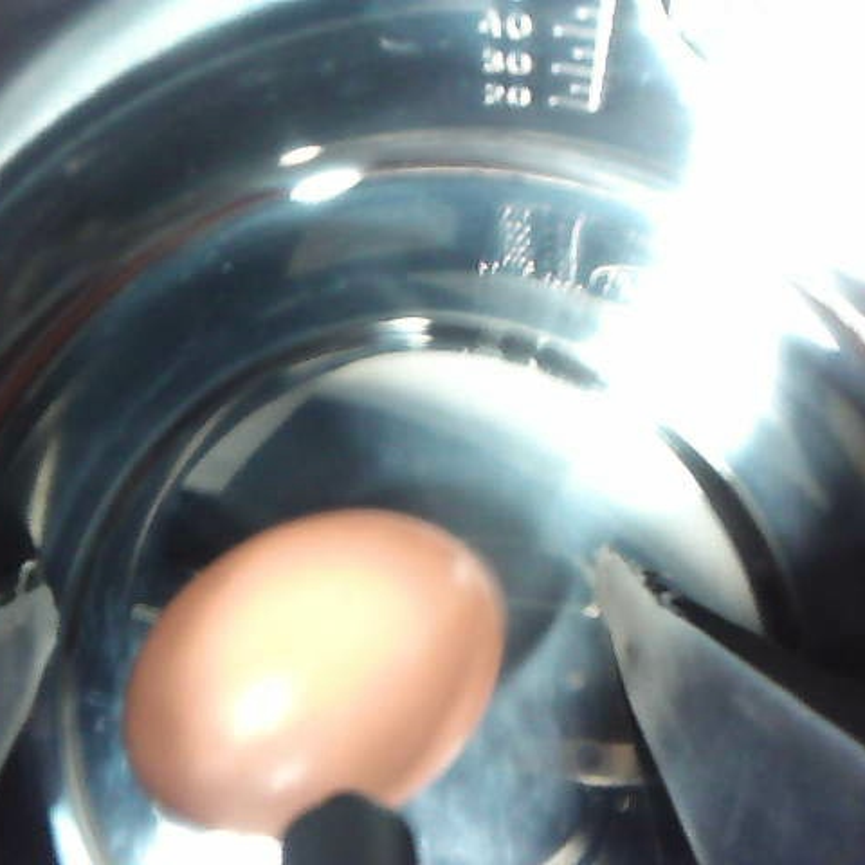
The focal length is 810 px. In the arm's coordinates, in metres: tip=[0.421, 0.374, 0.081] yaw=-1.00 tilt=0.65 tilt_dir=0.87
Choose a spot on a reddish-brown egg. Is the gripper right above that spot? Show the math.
Reddish-brown egg: at (316, 664)
Going straight down, the gripper lands at: (334, 587)
Offset right in the picture ≈ 0.004 m
Offset up in the picture ≈ -0.011 m
Picture right, in the arm's axes = (cos(yaw), sin(yaw)) = (cos(-1.00), sin(-1.00)) = (0.540, -0.841)
Picture up, in the arm's axes = (-sin(yaw), cos(yaw)) = (0.841, 0.540)
Move = offset right × picture right + offset up × picture up = 0.004 × (0.540, -0.841) + (-0.011) × (0.841, 0.540) = (-0.007, -0.009) m
New position = tip + move = (0.421, 0.374) + (-0.007, -0.009) = (0.414, 0.365) m
Distance to move = √((-0.007)² + (-0.009)²) = 0.011 m
Lined up (within 0.02 m)? 0.011 < 0.02, so yes
